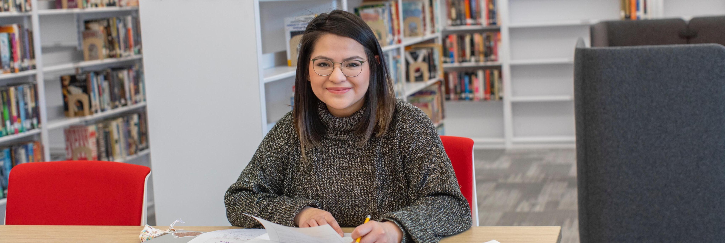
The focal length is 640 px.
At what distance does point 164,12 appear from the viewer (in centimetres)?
220

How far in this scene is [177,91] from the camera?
224 cm

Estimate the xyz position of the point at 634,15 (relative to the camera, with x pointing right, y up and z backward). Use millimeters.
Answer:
(2018, 787, -4715)

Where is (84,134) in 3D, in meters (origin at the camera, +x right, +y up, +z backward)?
(-1.53, -0.07, -3.51)

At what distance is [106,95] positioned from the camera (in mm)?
3666

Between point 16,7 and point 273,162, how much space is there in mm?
2244

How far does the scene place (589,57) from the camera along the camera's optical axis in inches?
59.7

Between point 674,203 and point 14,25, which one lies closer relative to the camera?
point 674,203

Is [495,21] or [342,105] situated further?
[495,21]

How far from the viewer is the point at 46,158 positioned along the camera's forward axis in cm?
321

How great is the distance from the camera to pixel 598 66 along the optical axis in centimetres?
151

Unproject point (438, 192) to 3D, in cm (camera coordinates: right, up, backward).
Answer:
(16, -15, -130)

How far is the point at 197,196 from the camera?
7.56ft

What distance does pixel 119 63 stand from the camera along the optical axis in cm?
397

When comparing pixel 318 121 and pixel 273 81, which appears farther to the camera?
pixel 273 81

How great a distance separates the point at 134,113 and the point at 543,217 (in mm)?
2540

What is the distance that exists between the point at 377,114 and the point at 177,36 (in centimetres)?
108

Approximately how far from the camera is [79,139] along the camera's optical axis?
3.51 meters

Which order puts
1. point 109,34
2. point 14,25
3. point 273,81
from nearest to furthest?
point 273,81
point 14,25
point 109,34

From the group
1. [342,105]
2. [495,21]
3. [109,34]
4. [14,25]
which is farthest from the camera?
[495,21]

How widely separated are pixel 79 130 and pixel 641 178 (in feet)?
9.72

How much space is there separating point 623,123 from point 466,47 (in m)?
3.70

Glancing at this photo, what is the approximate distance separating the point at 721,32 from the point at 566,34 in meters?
1.85
